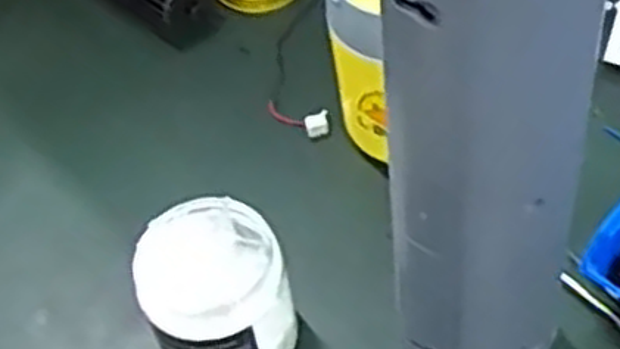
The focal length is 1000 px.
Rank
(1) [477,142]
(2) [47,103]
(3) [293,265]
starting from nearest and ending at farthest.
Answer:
(1) [477,142], (3) [293,265], (2) [47,103]

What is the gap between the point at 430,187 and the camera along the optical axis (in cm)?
40.3

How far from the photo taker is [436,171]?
0.396m

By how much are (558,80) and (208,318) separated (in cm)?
21.9

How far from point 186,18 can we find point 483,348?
34.6 cm

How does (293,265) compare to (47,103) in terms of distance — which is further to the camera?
(47,103)

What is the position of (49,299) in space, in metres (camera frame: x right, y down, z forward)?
(-0.158, 0.075, 0.613)

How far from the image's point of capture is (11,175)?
26.49 inches

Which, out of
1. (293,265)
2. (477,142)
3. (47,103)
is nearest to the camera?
(477,142)

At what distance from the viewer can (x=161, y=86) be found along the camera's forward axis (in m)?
0.696

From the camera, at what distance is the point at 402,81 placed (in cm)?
36.3

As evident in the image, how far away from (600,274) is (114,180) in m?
0.317

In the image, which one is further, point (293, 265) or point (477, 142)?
point (293, 265)

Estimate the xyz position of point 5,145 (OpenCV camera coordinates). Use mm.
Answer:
(-208, -20, 688)

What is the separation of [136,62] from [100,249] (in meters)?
0.147

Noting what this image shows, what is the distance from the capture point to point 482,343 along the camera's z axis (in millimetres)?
485

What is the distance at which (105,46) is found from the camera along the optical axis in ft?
2.358

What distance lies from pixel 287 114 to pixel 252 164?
0.044 metres

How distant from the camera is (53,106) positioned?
2.285 feet

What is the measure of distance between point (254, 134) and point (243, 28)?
9.2cm

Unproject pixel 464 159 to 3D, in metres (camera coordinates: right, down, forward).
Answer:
(0.061, -0.006, 0.390)

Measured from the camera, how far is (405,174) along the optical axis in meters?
0.404
